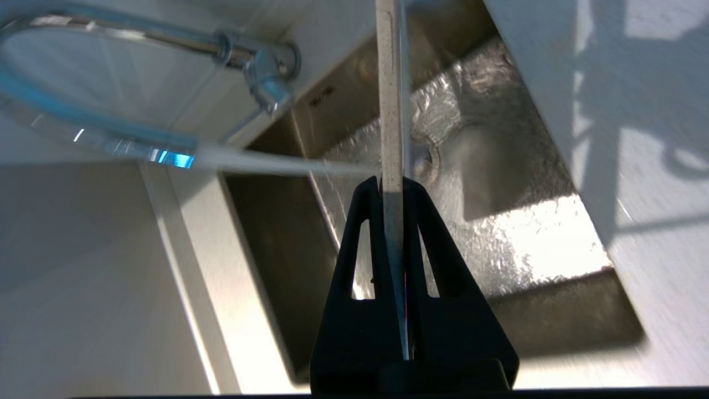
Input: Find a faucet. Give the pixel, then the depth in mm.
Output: (260, 67), 484 millimeters
